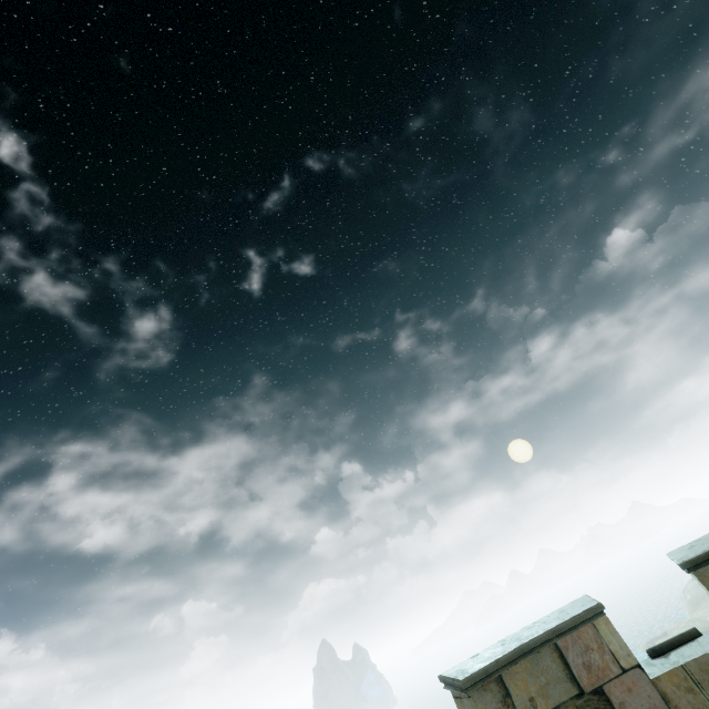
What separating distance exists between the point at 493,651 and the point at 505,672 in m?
0.35

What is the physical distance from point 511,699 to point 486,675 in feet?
1.24

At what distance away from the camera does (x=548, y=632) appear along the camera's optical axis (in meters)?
5.10

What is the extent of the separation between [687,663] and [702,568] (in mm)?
1204

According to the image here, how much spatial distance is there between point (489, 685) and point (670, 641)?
2.79 metres

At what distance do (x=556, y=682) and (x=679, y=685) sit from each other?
1492 millimetres

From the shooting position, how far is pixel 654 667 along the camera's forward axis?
4906mm

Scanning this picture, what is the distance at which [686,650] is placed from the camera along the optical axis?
488 cm

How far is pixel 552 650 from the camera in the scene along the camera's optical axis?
5023mm

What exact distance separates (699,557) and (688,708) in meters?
1.80

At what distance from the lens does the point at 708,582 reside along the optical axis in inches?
192

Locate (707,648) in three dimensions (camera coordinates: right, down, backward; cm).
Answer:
(467, 389, -469)

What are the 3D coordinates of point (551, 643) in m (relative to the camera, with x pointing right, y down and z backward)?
(2.81, 4.12, -5.07)

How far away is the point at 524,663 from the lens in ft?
16.3

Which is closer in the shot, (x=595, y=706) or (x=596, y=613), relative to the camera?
(x=595, y=706)

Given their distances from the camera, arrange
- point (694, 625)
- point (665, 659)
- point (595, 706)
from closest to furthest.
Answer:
point (595, 706) < point (665, 659) < point (694, 625)

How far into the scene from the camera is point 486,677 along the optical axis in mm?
4812

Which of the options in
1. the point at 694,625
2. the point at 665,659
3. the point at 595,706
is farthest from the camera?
the point at 694,625

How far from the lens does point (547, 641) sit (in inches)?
200

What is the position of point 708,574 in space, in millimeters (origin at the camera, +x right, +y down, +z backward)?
(4883, 3034, -4891)

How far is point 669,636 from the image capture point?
70.0 m

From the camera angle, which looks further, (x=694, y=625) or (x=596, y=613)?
(x=694, y=625)
